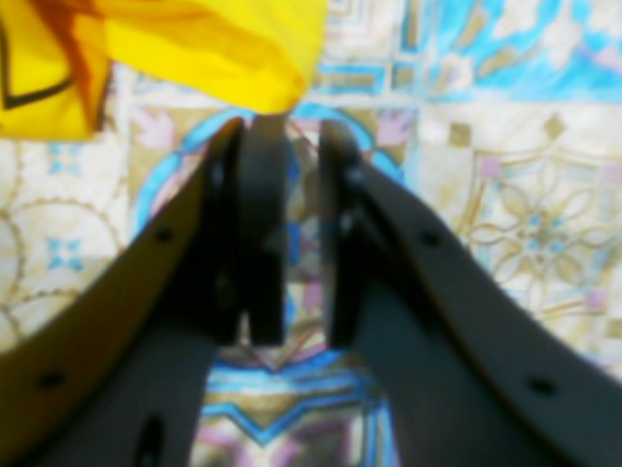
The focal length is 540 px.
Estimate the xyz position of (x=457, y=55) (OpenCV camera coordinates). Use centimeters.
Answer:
(4.6, -5.6, 16.7)

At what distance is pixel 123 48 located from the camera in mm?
144

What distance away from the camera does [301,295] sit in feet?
0.568

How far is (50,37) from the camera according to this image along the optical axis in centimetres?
13.2

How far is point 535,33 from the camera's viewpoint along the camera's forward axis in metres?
0.170

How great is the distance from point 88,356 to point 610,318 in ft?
0.626

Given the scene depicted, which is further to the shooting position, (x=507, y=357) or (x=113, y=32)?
(x=113, y=32)

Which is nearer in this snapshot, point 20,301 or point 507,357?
point 507,357

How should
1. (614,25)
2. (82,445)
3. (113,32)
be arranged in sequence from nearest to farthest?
(82,445) → (113,32) → (614,25)

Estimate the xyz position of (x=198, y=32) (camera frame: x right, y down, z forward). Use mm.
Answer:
(-31, -55, 141)

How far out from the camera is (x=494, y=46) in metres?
0.169

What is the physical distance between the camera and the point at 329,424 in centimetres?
18.5

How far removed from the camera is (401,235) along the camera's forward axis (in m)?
0.084

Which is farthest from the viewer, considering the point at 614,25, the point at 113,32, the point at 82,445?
the point at 614,25

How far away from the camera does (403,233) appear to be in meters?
0.085

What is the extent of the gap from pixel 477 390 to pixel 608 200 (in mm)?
156

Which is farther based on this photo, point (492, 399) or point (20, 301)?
point (20, 301)

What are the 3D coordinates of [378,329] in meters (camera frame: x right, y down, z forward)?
(0.011, 0.016, 0.093)

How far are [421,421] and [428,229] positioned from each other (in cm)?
2.8

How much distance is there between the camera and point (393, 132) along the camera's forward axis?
0.167 metres

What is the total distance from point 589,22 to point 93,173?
6.45 inches

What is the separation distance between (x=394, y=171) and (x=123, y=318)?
0.386 feet

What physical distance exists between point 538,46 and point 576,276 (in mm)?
80
